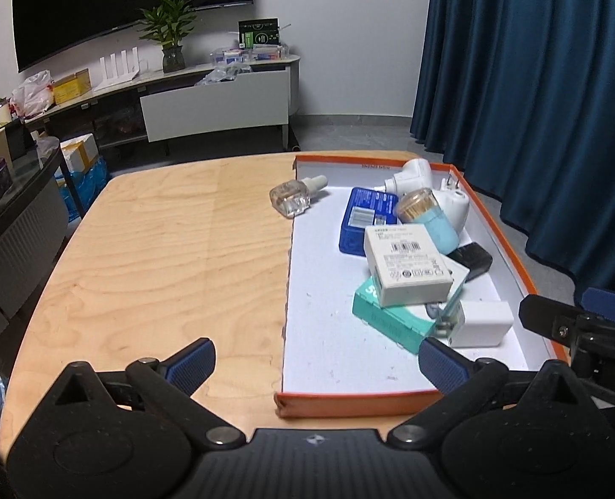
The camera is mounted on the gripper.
Please determine how far apart the teal box @ (387, 318) and the white charger @ (483, 325) are. Measure in centimetres. Return JSON.
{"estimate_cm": 8.2}

How far does the camera sit from the teal box @ (387, 318)? Measure in centimetres. Return JSON.
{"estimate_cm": 25.0}

What's the camera's distance to the white carton @ (406, 263)? Measure in centimetres. Return JSON.
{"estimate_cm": 24.9}

Does the gap between the lens and the wooden table @ (150, 255) exceed 57 cm? Return JSON.
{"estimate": false}

I'd like the distance from the camera to the orange-rimmed white box lid @ (345, 403). Measure in centimetres. Return JSON.
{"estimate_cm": 19.7}

the depth at the point at (243, 54)? Measure in centimetres. Return JSON.
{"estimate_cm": 120.4}

Along the viewing direction, how far away is the blue box @ (364, 217)? Measure in centimetres. Return JSON.
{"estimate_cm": 33.9}

How far is it from the blue box @ (364, 217) over to the TV stand @ (218, 102)? Measure in centimetres. Return JSON.
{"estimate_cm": 105.2}

